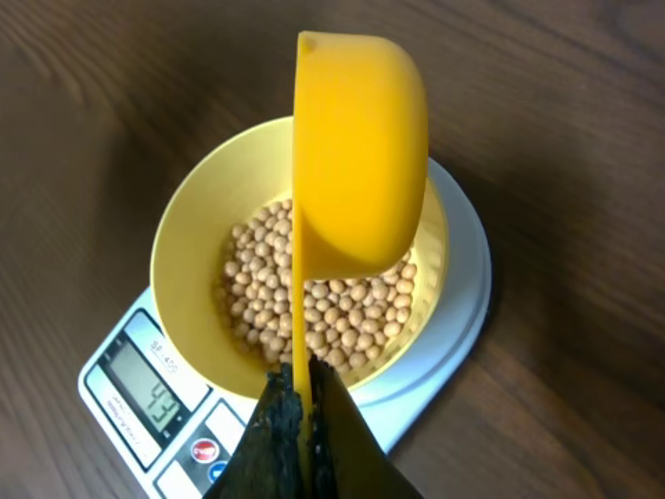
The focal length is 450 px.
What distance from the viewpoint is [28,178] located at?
1.114ft

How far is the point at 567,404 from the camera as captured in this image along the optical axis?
8.29 inches

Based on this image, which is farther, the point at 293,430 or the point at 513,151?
the point at 513,151

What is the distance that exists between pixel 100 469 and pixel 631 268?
295mm

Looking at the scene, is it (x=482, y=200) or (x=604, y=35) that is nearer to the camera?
(x=482, y=200)

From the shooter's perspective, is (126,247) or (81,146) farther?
(81,146)

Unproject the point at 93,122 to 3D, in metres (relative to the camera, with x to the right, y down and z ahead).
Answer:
(-0.195, -0.103, 0.348)

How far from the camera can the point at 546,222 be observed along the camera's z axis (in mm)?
245

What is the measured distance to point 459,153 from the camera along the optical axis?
271mm

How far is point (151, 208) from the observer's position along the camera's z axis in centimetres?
30.2

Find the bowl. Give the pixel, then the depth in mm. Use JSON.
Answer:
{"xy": [198, 237], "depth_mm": 203}

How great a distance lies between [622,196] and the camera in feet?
0.80

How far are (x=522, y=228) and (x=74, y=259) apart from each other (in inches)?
11.25

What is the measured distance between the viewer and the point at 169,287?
0.603 feet

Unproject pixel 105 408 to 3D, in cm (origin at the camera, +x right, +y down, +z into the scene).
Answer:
(-12.4, 8.7, 23.4)

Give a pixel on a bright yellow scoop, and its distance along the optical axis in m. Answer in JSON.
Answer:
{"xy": [363, 146], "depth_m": 0.108}

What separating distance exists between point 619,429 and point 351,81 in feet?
0.63

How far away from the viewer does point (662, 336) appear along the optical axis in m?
0.21

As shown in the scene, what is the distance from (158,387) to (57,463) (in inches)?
3.34
